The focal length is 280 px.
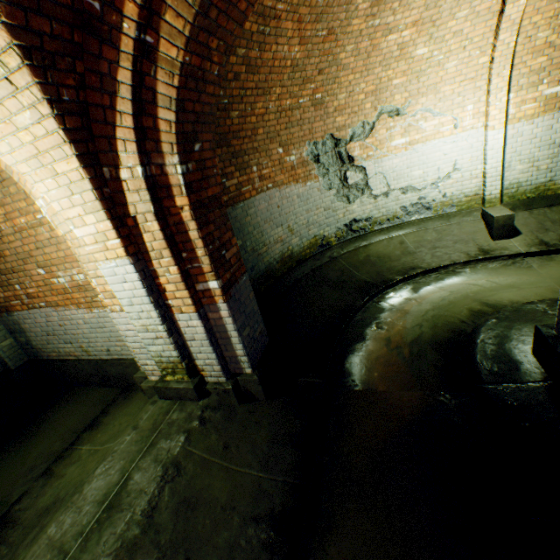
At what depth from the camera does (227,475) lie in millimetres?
2744

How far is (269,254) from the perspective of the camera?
5387 mm

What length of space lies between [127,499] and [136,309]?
176 cm

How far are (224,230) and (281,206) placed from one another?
2.57m

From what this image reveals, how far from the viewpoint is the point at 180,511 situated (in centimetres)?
246

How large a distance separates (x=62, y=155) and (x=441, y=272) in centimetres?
608

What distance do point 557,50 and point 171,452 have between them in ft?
28.0

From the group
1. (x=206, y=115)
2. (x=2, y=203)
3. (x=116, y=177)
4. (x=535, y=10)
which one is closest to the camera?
(x=116, y=177)

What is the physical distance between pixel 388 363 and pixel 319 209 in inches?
143

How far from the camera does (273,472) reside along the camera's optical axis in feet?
8.97

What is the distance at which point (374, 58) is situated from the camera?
5035 mm

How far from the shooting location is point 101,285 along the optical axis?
326cm

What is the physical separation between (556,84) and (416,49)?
271cm

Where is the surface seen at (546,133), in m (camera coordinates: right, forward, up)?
(5.26, 5.53, 2.89)

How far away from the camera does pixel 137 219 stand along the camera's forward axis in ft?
8.82

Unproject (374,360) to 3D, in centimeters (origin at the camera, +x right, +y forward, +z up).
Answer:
(132, 394, -113)

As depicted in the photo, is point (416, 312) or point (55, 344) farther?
point (55, 344)

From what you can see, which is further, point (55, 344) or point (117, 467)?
point (55, 344)

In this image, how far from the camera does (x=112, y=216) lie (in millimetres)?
2602

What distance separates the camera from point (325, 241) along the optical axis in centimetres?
645

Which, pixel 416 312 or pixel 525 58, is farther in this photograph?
pixel 525 58

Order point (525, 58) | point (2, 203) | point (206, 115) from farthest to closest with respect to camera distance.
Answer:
1. point (525, 58)
2. point (2, 203)
3. point (206, 115)

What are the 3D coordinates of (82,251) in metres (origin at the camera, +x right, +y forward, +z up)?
(-2.18, 3.10, 0.31)
